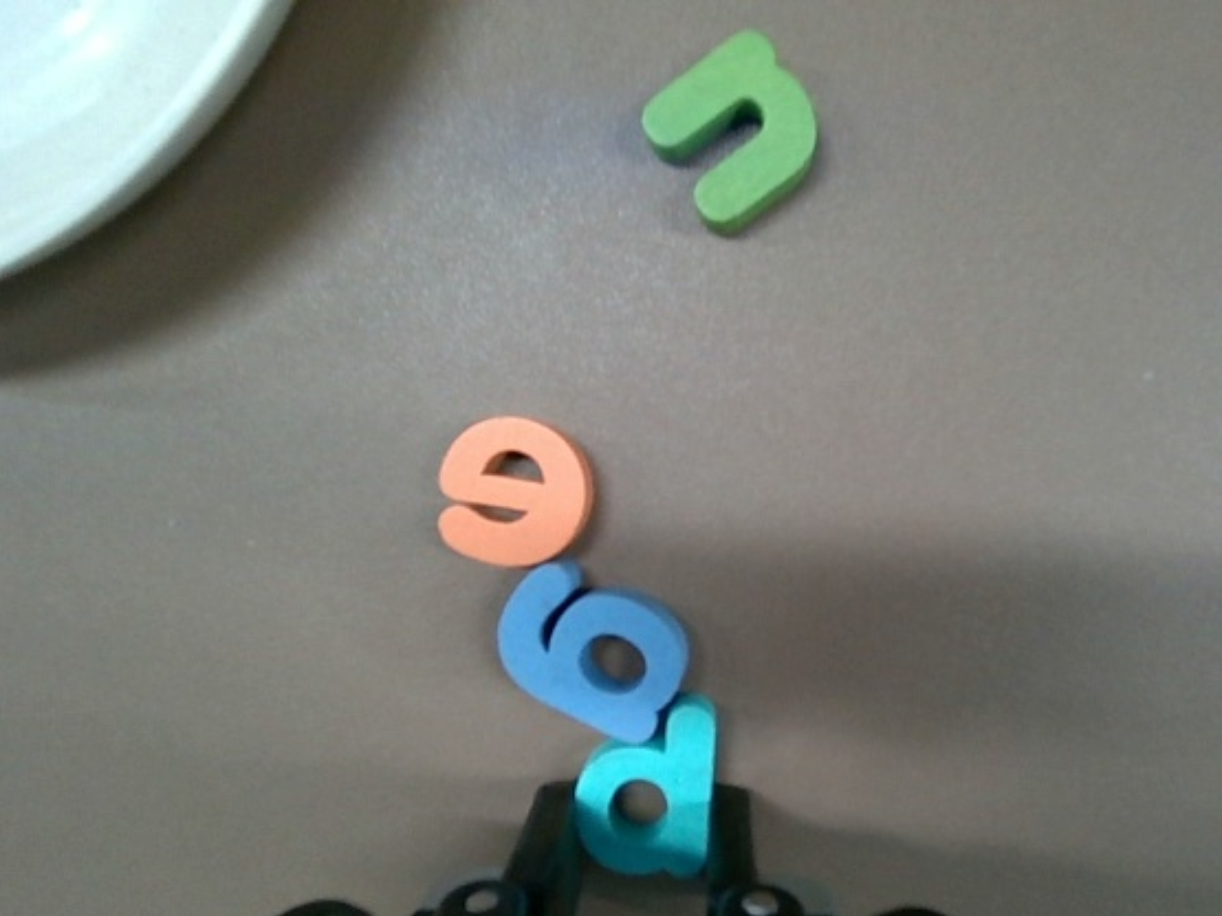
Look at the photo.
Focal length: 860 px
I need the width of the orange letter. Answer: 0.026 meters.
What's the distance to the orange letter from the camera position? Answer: 0.143 meters.
